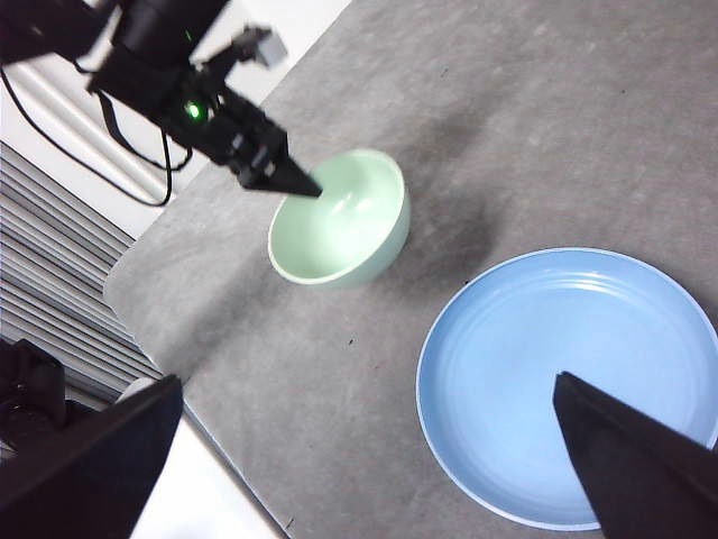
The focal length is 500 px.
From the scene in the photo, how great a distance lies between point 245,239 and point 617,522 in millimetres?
590

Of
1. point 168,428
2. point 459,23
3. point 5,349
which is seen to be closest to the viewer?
point 168,428

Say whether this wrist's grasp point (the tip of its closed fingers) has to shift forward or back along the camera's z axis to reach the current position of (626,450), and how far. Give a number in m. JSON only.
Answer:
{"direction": "back", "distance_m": 0.030}

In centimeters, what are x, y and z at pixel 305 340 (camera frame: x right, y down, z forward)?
(-6.2, 7.2, 49.9)

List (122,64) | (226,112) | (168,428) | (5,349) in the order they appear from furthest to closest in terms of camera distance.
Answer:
(5,349) → (226,112) → (122,64) → (168,428)

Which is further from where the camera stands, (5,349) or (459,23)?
(459,23)

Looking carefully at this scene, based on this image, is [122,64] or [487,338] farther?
[487,338]

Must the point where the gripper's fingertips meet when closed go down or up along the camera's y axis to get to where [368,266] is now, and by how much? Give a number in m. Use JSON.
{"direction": "up", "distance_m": 0.031}

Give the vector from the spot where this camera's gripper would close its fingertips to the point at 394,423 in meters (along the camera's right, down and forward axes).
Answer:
(0.020, 0.095, 0.280)

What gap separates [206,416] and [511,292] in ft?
1.059

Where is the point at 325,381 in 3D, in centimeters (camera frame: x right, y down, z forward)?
(-3.8, 10.3, 46.0)

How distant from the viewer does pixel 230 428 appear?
19.12 inches

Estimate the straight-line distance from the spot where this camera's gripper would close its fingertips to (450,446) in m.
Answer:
0.257

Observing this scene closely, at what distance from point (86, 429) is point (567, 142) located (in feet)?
1.537

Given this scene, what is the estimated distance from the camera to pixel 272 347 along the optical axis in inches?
20.39

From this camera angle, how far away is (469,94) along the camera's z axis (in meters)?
0.580

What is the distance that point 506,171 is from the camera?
1.603 ft

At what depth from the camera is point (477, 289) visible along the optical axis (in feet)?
1.322

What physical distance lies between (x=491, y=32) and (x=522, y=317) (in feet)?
1.322

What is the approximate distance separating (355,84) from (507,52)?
222 millimetres

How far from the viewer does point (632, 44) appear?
1.633 ft

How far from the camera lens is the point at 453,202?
0.501 meters

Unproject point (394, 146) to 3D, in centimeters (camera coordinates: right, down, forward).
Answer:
(3.1, -14.4, 59.7)

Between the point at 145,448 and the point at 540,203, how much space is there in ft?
1.337

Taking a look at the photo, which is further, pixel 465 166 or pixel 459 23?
pixel 459 23

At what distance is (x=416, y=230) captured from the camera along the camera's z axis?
504 mm

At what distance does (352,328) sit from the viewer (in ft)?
1.565
